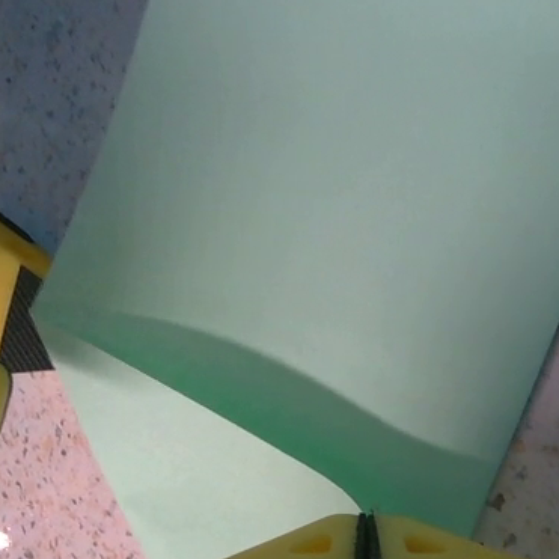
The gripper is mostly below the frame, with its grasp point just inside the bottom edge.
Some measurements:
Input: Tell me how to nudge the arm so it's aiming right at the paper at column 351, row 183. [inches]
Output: 0.1 in to the left / 1.8 in up.
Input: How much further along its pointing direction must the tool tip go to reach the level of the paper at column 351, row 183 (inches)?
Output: About 2.0 in.
